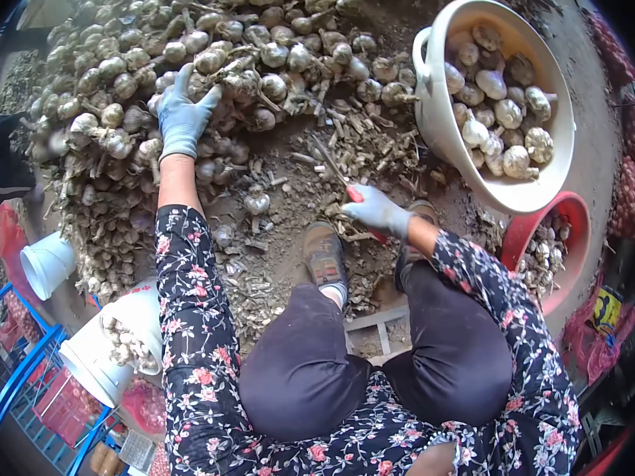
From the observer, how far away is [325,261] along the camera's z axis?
0.555 m

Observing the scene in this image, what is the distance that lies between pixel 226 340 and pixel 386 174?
0.446m

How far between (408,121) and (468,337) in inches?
16.91

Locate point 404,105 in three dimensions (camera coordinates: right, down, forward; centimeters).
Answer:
(18.3, -27.6, 43.1)

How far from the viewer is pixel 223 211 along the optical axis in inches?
22.29

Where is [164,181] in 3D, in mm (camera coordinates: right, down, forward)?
(-203, -78, 274)

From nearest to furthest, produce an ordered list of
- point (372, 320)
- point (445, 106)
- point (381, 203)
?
point (445, 106), point (381, 203), point (372, 320)

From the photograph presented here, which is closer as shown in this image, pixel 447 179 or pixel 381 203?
pixel 381 203

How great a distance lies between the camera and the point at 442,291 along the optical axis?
0.309m

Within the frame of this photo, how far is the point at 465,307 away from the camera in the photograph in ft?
0.844

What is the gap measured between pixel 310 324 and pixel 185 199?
0.747ft

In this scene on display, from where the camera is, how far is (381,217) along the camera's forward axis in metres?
0.373

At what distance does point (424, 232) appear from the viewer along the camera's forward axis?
13.37 inches

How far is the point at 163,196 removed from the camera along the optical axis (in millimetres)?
275

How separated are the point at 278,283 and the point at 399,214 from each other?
0.388 m

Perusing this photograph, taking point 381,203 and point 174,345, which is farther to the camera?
point 381,203

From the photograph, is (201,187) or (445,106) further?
(201,187)

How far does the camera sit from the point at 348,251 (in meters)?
0.584

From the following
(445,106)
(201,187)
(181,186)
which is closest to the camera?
(445,106)

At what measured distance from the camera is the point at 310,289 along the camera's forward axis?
415 millimetres

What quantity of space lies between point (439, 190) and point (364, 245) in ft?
0.739

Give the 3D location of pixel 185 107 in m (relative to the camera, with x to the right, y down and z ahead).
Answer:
(-0.187, -0.191, 0.277)

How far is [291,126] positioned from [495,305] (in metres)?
0.487
